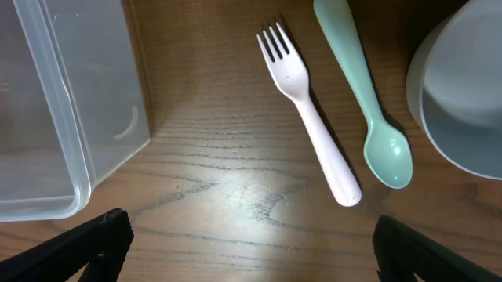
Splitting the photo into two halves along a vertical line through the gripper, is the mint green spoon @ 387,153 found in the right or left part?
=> right
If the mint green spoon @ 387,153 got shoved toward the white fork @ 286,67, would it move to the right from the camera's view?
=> no
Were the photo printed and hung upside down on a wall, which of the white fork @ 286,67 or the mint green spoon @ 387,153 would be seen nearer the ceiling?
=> the mint green spoon
